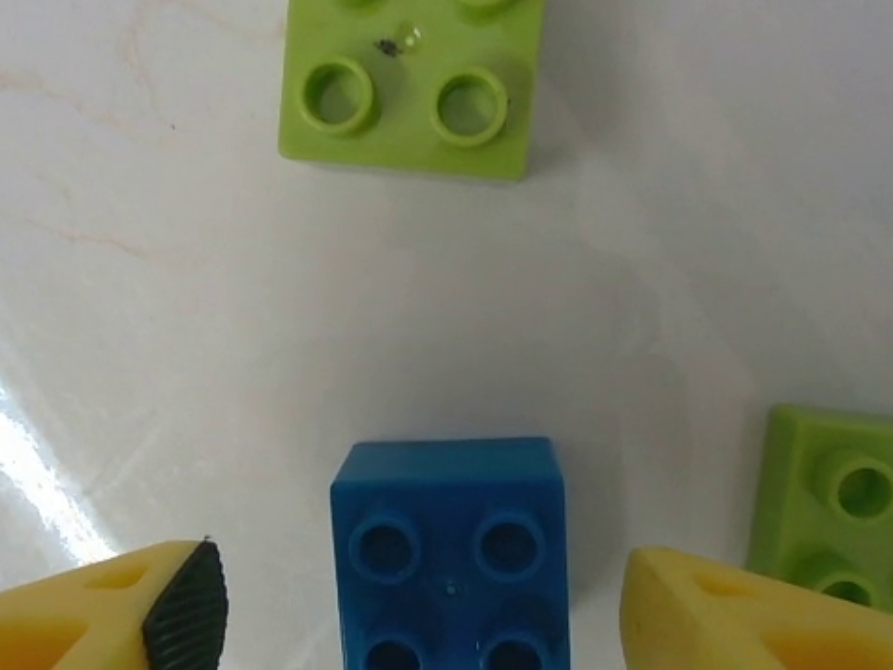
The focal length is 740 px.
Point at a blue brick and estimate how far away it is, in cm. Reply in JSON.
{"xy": [453, 563], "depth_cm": 9.8}
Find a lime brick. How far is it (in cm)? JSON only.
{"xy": [892, 511], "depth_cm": 9.8}
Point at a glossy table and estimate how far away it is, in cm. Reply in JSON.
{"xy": [38, 295], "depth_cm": 11.9}
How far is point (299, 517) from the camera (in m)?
0.120
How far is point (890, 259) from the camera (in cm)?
10.6
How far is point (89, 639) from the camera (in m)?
0.068
